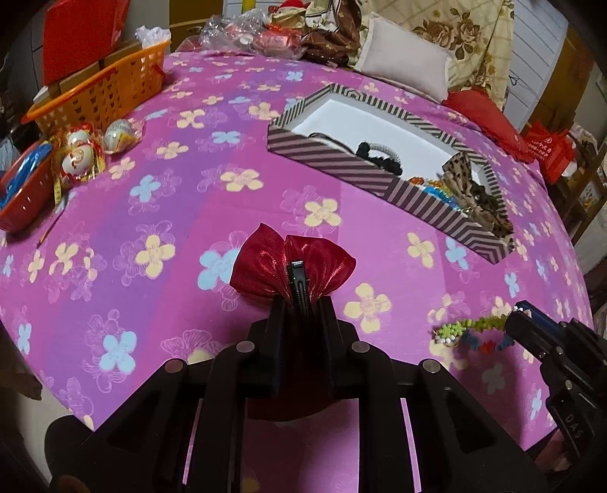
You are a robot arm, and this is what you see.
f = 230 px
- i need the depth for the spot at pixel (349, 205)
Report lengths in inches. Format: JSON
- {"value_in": 9.1}
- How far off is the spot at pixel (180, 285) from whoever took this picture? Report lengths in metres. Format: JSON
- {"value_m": 0.163}
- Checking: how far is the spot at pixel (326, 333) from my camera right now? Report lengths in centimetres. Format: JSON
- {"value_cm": 8.9}
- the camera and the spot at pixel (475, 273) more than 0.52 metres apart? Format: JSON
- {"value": false}
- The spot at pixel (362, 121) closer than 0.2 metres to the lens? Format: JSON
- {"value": false}
